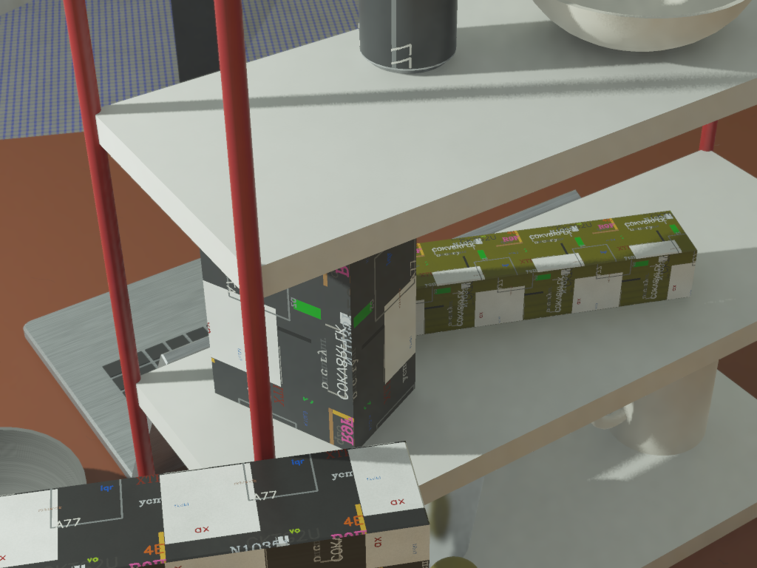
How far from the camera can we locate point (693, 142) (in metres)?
1.422

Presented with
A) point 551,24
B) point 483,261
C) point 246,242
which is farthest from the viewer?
point 483,261

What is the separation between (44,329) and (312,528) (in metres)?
0.601

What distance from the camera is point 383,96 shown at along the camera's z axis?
0.727 meters

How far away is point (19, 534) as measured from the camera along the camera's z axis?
0.626 m

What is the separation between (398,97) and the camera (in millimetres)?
725

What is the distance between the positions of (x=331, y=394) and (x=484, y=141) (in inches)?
6.57

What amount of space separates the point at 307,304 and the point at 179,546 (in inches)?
6.33

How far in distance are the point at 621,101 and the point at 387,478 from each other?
23.2 cm

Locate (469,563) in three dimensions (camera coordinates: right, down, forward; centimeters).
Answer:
(5.9, 18.2, 90.2)

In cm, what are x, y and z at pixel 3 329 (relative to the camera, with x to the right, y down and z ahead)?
(-32.1, 3.9, 118.8)

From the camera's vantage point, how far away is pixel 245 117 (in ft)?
1.821

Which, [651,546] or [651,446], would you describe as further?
[651,446]

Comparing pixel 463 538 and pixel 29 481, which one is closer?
pixel 463 538

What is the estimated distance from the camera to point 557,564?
37.35 inches

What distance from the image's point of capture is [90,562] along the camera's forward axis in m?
0.612

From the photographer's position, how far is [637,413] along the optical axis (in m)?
1.016
